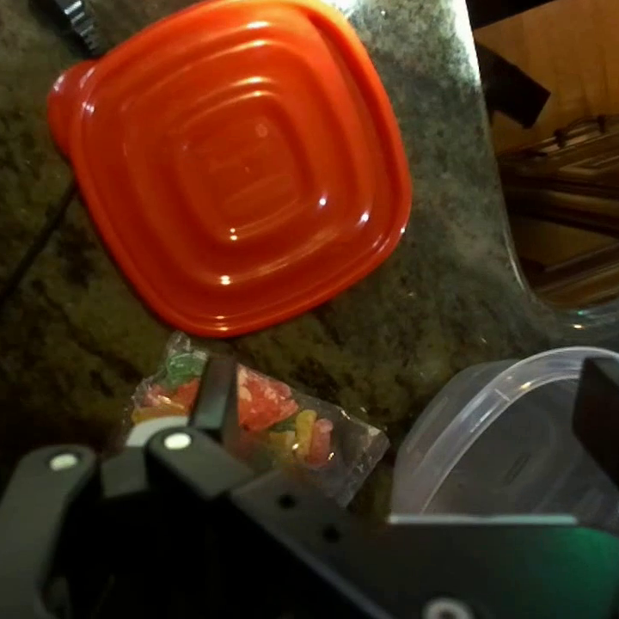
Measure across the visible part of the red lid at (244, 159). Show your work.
Real size ~ 15.7 cm
Opposite edges: (99, 228), (385, 93)
Size in pixels = sqrt((385 - 99)**2 + (228 - 93)**2) = 316 px
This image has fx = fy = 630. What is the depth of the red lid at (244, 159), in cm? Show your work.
Distance = focal length * real size / size in pixels = 630 * 15.7 / 316 = 31.3 cm
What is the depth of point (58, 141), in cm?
30.5
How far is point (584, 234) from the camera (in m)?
0.596
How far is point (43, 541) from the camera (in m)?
0.089
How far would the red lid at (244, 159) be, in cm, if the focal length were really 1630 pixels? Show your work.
Distance = focal length * real size / size in pixels = 1630 * 15.7 / 316 = 81.0 cm
